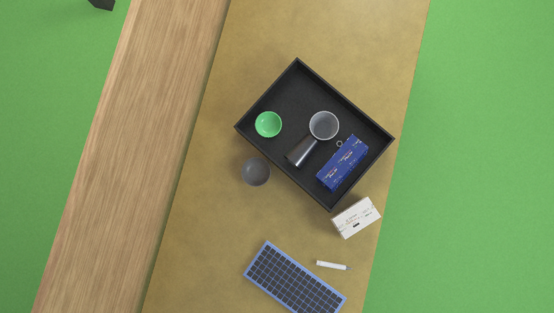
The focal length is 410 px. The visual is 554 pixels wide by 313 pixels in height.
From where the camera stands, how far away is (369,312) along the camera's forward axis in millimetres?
1981

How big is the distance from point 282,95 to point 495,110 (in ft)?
4.38

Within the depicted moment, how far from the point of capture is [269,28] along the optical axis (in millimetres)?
1382

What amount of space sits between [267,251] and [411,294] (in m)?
1.07

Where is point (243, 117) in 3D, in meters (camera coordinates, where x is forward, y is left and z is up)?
(1.265, 0.104, 0.121)

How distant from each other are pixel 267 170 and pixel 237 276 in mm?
343

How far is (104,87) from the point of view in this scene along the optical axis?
81.8 centimetres

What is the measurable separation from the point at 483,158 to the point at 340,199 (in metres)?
1.21

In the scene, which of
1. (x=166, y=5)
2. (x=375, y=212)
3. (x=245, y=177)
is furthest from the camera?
(x=245, y=177)

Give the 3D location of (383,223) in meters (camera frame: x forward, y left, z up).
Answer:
(2.037, -0.537, -0.339)

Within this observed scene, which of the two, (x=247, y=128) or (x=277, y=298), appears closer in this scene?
(x=277, y=298)

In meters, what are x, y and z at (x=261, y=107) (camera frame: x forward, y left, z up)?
(1.341, 0.053, 0.161)

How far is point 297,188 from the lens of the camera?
1300 millimetres

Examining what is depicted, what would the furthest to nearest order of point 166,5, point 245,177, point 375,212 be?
point 245,177 → point 375,212 → point 166,5

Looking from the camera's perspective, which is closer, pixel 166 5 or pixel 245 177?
pixel 166 5

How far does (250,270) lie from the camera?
125.8 cm

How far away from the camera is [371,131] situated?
1311 millimetres

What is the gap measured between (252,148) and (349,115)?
33.6 cm

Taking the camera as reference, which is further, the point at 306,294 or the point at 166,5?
the point at 306,294

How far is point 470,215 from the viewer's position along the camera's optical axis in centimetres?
202.2

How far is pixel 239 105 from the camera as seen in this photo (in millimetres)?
1349

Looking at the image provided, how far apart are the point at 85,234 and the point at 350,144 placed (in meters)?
0.74

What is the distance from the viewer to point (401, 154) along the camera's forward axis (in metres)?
2.08
